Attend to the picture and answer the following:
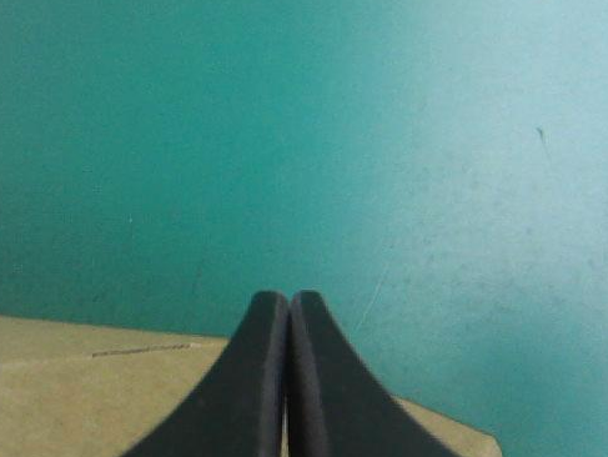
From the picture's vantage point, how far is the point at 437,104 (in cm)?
27.1

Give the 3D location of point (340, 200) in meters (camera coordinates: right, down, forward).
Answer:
(0.017, -0.013, 0.283)

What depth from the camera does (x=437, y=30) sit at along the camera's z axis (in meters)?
0.28

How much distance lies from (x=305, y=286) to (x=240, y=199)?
0.178ft

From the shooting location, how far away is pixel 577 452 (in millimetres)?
240

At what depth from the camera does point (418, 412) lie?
25.2 cm

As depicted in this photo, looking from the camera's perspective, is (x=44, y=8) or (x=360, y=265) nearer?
(x=360, y=265)

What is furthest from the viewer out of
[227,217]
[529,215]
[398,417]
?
[227,217]

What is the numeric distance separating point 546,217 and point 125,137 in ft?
0.70

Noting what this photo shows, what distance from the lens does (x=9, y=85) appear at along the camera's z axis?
1.197 ft

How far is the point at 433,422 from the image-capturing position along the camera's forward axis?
247mm

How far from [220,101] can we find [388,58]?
89mm

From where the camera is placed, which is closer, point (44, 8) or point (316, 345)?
point (316, 345)

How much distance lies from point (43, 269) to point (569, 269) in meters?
0.26

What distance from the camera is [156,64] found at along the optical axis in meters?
0.33

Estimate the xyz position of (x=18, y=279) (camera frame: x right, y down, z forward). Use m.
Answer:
(-0.160, 0.028, 0.346)

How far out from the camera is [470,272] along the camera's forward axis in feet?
0.85
